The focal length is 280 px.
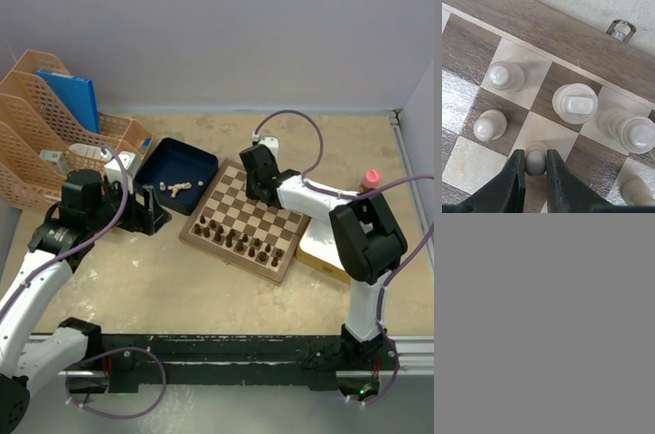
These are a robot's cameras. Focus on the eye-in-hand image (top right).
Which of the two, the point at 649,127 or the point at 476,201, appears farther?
the point at 649,127

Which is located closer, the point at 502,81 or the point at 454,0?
the point at 502,81

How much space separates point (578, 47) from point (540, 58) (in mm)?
22

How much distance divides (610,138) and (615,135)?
0.099 feet

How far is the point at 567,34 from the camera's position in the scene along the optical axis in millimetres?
157

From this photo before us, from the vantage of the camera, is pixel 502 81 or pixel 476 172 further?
pixel 476 172

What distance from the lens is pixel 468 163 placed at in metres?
0.160

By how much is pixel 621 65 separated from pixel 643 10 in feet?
0.157

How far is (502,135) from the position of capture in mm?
159

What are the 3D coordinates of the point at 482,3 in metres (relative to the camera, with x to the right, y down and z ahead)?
(-0.036, -0.056, 0.155)

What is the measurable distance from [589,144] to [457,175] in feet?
0.256

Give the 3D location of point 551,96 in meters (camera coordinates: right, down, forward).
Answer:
(0.001, -0.005, 0.158)

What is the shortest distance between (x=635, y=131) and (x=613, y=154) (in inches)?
2.05

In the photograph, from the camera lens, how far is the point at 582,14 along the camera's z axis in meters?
0.181

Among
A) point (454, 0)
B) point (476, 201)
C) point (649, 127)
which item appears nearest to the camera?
point (476, 201)

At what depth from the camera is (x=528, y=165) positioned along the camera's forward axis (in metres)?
0.134

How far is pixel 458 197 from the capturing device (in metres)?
0.161

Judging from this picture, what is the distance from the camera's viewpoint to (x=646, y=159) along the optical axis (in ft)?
0.528

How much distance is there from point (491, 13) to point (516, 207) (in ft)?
0.361

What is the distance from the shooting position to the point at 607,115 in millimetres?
154

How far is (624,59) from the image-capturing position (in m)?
0.158

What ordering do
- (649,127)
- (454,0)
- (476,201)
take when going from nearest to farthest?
(476,201), (649,127), (454,0)

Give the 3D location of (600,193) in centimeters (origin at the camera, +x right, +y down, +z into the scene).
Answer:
(3.0, 5.1, 16.2)
